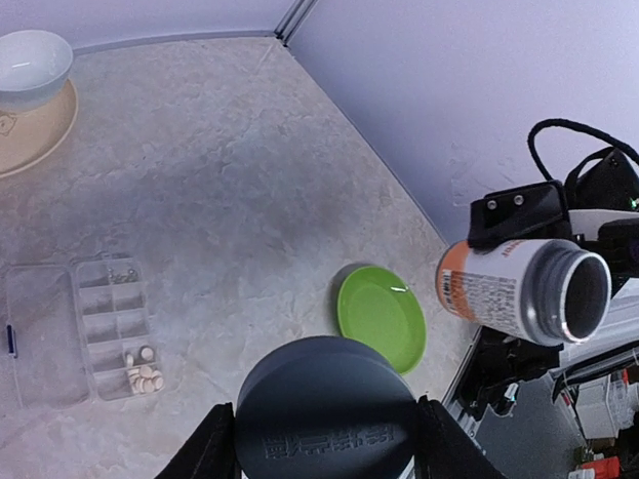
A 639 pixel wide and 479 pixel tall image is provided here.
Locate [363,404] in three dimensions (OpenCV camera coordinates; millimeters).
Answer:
(11, 42, 85)

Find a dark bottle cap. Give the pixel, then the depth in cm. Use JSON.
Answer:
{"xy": [325, 405], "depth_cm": 8.4}

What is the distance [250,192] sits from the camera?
45.5 cm

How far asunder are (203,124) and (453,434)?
482 millimetres

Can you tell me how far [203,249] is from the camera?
1.251ft

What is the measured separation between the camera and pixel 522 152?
0.57 m

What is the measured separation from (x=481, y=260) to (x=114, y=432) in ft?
1.02

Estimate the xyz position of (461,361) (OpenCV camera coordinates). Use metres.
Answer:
(0.226, 0.195, 0.528)

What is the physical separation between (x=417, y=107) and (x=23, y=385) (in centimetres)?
73.5

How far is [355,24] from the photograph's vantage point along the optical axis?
0.66 meters

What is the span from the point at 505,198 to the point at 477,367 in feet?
1.34

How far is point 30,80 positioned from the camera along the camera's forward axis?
30.7 centimetres

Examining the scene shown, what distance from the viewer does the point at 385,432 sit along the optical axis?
0.277 feet

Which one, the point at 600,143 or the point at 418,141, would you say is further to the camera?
the point at 418,141

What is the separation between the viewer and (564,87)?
1.568 ft

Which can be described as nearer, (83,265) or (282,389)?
(282,389)

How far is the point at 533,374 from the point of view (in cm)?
44.7

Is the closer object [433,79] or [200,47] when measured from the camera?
[200,47]
